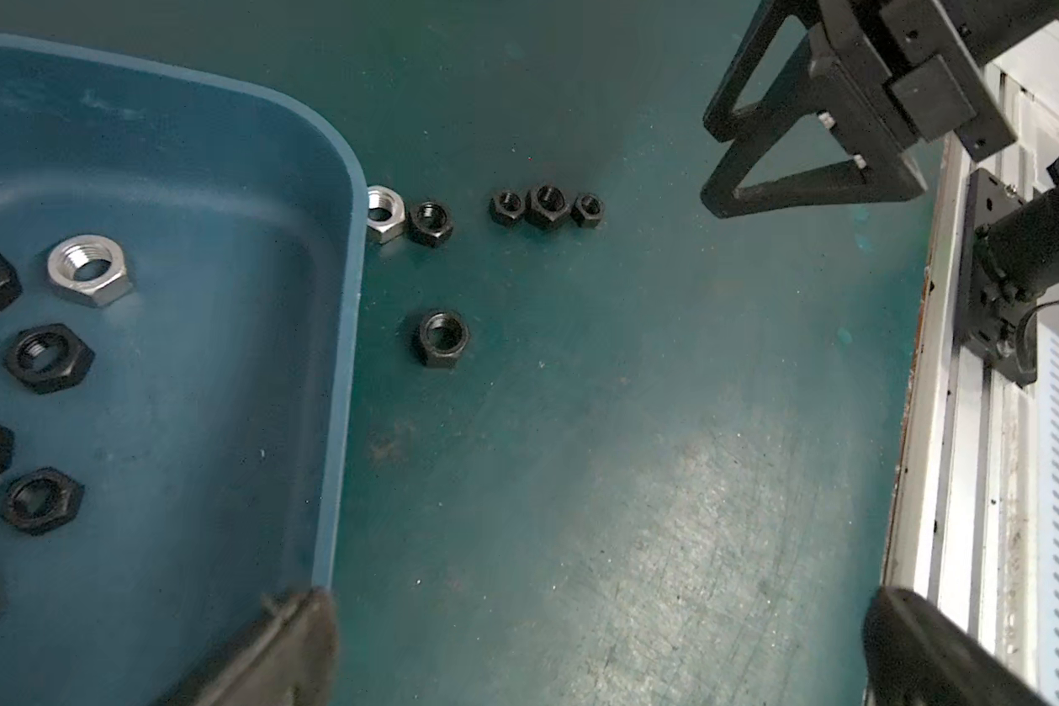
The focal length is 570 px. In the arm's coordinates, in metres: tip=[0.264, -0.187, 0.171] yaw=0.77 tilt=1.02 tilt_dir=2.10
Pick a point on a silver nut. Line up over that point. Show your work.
Silver nut: at (91, 276)
Going straight down, the gripper lands at: (457, 631)
Gap right in the image ≈ -0.159 m
Gap up in the image ≈ 0.116 m
Image right, in the arm's axes = (cos(yaw), sin(yaw)) = (cos(0.77), sin(0.77)) = (0.718, 0.696)
Image up, in the arm's axes = (-sin(yaw), cos(yaw)) = (-0.696, 0.718)
Move = gap right · image right + gap up · image up = -0.159 · (0.718, 0.696) + 0.116 · (-0.696, 0.718) = (-0.195, -0.027) m
New position = tip + move = (0.264, -0.187) + (-0.195, -0.027) = (0.069, -0.214) m
Distance to move = √((-0.195)² + (-0.027)²) = 0.197 m
Lined up already (within 0.02 m)? 0.197 ≥ 0.02, so no
